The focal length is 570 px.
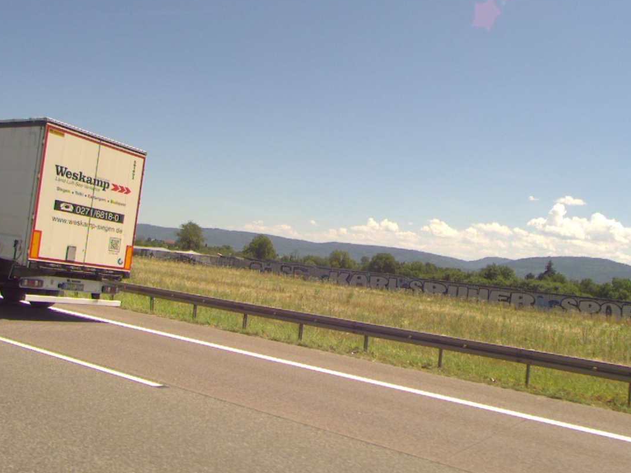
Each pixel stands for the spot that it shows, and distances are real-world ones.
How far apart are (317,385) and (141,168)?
6.60 metres

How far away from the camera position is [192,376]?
816cm

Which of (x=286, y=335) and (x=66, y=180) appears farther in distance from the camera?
(x=286, y=335)

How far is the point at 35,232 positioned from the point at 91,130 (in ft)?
7.35

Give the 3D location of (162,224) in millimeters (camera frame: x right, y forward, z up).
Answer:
(-3512, 13383, 245)

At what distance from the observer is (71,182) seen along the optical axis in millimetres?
11353

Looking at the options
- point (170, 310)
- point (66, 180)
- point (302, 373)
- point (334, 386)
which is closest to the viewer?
point (334, 386)

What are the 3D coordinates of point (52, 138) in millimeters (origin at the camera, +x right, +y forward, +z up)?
(-5181, 11692, 1838)

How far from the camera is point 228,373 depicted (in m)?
8.85

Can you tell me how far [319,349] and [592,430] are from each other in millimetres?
6872

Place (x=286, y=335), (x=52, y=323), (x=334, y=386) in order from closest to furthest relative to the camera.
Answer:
(x=334, y=386) → (x=52, y=323) → (x=286, y=335)

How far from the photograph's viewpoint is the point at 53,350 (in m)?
8.81

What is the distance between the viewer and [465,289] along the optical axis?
58459 mm

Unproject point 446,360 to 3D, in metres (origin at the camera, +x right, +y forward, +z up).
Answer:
(3.45, 14.82, -3.14)

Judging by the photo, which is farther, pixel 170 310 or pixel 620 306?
pixel 620 306

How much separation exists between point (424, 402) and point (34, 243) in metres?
8.12

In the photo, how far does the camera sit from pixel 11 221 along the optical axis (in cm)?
1219

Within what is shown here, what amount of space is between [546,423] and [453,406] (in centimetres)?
135

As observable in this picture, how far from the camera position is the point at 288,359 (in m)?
11.4

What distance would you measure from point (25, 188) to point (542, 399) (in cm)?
1101

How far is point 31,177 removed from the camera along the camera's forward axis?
12003 millimetres

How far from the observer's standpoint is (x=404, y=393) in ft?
29.6

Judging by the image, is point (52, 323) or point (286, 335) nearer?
point (52, 323)
